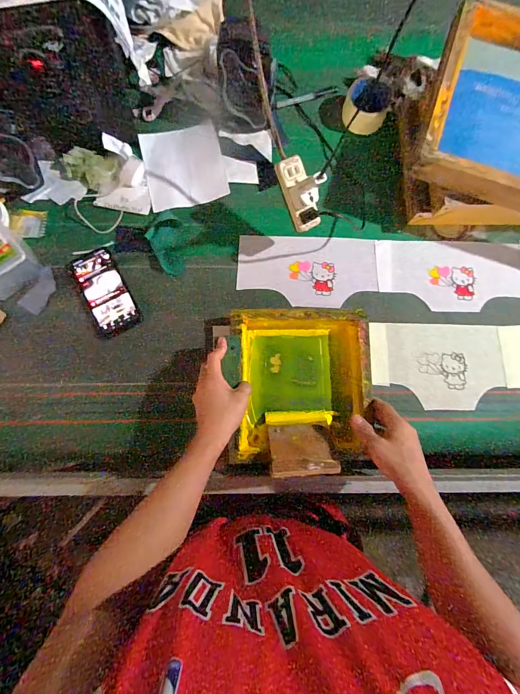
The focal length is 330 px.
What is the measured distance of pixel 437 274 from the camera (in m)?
0.615

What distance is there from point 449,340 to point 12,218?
829mm

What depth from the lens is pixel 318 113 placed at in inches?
26.38

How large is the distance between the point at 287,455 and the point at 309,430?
5.7cm

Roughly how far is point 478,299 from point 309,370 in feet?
1.114

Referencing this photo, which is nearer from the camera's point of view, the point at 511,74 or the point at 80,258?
the point at 80,258

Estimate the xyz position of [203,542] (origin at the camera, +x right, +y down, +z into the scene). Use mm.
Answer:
(-75, 257, 438)

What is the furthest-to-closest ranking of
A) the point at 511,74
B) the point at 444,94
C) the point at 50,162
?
the point at 511,74 > the point at 50,162 > the point at 444,94

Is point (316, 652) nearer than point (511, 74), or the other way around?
point (316, 652)

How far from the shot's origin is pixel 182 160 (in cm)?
64.9

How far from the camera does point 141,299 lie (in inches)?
23.53

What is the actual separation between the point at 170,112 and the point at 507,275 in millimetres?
726

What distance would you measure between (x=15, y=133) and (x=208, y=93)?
1.193 ft

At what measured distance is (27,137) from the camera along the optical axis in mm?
578

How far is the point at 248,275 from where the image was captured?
61.6 centimetres

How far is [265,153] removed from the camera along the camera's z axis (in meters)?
0.647

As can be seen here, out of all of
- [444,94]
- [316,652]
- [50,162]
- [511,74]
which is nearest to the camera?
[316,652]

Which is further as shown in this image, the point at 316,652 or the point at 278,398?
the point at 278,398

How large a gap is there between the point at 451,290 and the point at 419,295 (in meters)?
0.068

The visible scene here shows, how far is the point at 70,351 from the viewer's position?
580 mm

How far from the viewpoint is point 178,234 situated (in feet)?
2.058

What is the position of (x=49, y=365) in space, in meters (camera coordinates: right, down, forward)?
(-0.363, 0.033, 0.573)

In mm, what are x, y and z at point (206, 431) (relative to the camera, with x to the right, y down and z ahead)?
(-76, 122, 480)
